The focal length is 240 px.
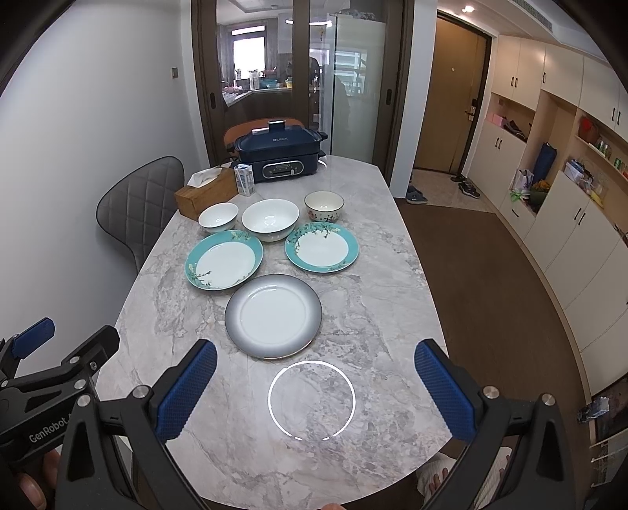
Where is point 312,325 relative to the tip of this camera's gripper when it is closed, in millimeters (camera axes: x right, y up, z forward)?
(-3, -74, 342)

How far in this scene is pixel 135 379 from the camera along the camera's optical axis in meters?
0.38

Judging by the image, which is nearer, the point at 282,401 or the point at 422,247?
the point at 282,401

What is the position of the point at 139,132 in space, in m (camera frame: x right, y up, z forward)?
(-0.934, 0.737, 0.875)

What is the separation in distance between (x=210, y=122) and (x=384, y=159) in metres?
1.50

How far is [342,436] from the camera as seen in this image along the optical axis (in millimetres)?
338

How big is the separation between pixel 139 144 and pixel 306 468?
1487 mm

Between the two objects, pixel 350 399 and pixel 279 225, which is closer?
pixel 350 399

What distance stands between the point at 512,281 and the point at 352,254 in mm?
1876

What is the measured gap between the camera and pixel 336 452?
318 millimetres

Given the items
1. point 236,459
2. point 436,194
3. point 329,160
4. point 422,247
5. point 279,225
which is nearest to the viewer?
point 236,459

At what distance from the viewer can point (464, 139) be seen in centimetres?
246.0

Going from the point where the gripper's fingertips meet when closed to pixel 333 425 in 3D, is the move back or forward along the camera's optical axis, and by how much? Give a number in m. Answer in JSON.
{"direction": "forward", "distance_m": 0.224}

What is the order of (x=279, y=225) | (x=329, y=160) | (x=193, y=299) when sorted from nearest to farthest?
(x=193, y=299), (x=279, y=225), (x=329, y=160)

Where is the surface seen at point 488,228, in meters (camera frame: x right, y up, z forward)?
(1.818, 0.430, 1.998)

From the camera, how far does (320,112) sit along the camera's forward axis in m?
1.67

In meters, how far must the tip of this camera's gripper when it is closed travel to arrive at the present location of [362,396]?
0.33

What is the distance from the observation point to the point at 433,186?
2.49 meters

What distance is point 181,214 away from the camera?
758mm

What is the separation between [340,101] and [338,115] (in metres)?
0.13

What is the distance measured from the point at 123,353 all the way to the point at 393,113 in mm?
2182

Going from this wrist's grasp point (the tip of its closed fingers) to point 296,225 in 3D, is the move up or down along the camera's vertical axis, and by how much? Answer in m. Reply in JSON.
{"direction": "up", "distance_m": 0.163}

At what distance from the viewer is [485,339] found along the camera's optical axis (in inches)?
48.32

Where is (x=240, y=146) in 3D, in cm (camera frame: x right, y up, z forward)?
(-25.7, 43.2, 73.7)

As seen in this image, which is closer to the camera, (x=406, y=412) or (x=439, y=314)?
(x=406, y=412)

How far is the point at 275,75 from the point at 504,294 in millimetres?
2472

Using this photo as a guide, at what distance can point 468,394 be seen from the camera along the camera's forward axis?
66 mm
